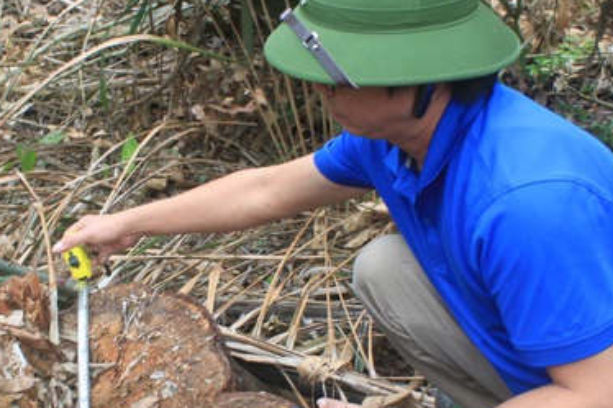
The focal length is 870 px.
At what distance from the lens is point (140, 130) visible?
12.4 ft

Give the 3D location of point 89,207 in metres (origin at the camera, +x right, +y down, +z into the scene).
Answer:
(-0.84, 0.01, 3.32)

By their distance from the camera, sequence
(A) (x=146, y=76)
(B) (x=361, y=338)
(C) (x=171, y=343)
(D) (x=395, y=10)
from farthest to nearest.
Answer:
(A) (x=146, y=76), (B) (x=361, y=338), (C) (x=171, y=343), (D) (x=395, y=10)

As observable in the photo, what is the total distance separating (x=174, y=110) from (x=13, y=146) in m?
0.75

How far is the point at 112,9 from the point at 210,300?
2.30 metres

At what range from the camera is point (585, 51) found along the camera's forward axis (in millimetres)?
4278

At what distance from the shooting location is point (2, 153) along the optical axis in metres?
3.74

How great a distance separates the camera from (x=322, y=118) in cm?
361

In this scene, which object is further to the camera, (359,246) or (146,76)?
(146,76)

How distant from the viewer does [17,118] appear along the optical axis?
390cm

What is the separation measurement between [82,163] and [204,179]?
58 centimetres

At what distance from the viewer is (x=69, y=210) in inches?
128

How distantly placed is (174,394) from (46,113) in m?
2.40

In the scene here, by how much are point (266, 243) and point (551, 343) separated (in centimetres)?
181

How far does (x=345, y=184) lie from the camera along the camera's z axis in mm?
2199

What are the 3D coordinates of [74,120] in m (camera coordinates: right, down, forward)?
(-1.07, -0.39, 3.96)

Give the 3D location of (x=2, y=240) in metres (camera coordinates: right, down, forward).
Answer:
(-1.08, 0.13, 3.00)

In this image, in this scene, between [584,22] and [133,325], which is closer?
[133,325]

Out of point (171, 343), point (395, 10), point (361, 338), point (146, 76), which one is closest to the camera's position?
point (395, 10)

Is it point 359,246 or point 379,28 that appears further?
point 359,246

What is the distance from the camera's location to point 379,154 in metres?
2.01

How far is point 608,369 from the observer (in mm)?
1568

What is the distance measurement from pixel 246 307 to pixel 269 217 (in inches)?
24.9
